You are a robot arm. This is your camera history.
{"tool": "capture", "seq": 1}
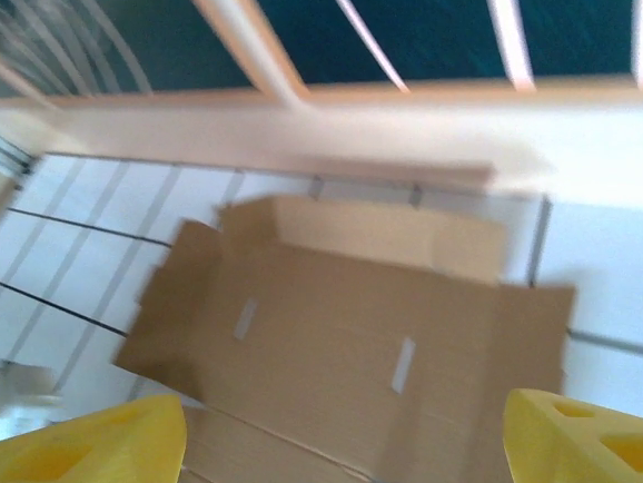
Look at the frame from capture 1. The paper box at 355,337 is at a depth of 33.2 centimeters.
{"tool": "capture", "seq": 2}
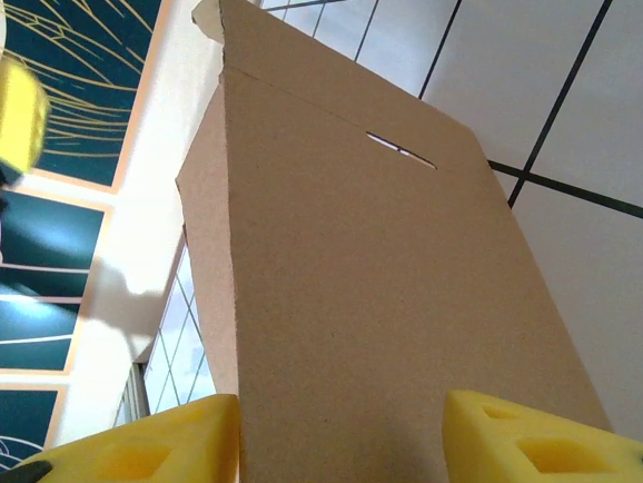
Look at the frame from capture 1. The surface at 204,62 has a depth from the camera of 33.0 centimeters.
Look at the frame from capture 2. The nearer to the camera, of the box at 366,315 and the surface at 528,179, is the box at 366,315.
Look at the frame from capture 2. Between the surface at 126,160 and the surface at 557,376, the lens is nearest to the surface at 557,376.
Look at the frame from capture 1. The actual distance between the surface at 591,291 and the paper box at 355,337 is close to 16.4 centimeters.
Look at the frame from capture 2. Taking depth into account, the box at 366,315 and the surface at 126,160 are 67.9 centimeters apart.
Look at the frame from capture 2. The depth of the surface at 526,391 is 13.8 centimeters.
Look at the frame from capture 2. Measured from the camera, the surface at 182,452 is 6.6 centimeters away.
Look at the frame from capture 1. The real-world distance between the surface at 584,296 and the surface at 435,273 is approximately 10.0 centimeters.
